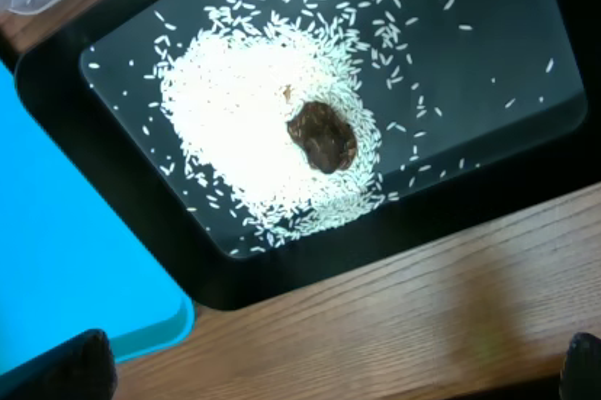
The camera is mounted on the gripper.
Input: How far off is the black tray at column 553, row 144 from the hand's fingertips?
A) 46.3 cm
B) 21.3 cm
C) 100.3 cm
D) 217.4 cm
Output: B) 21.3 cm
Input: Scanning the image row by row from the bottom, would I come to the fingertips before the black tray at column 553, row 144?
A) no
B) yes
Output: B) yes
